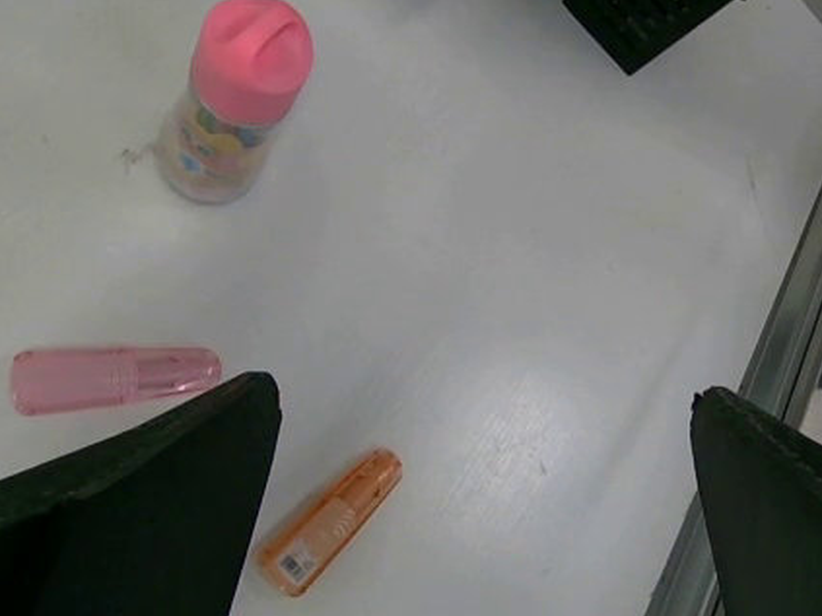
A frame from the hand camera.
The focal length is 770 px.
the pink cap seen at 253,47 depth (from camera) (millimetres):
278
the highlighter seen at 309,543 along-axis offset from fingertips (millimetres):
62
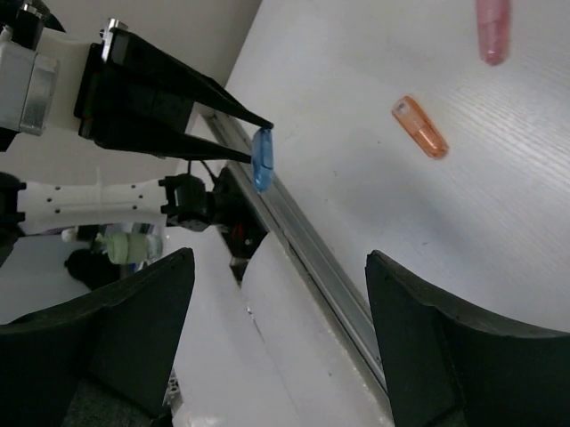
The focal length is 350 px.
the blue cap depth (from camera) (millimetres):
249
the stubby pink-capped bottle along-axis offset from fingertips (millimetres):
267
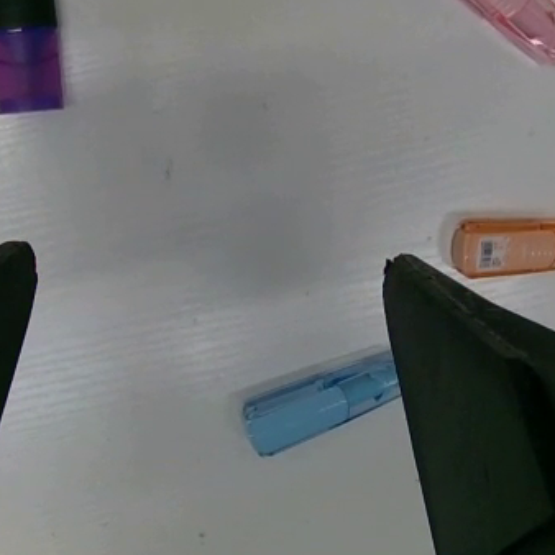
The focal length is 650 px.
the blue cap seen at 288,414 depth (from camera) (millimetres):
298
